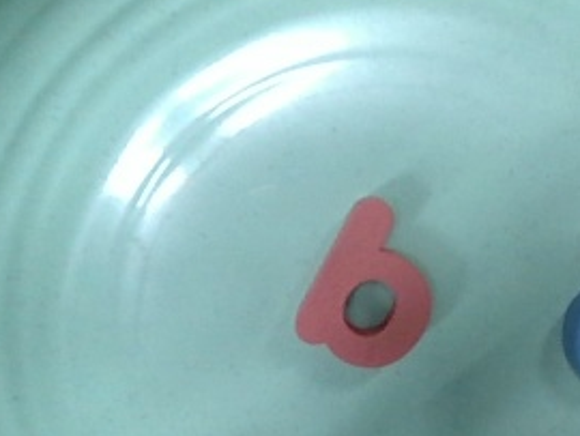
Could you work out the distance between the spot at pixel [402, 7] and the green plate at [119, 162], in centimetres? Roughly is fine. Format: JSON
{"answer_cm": 6}
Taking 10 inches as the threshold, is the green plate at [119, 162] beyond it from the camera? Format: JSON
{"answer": false}
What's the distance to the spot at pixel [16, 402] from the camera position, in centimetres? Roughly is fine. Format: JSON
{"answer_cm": 17}
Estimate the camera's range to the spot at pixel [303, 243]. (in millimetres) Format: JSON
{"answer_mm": 174}
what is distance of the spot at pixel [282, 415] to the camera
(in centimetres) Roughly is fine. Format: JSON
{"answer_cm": 18}
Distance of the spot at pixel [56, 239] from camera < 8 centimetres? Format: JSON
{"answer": false}
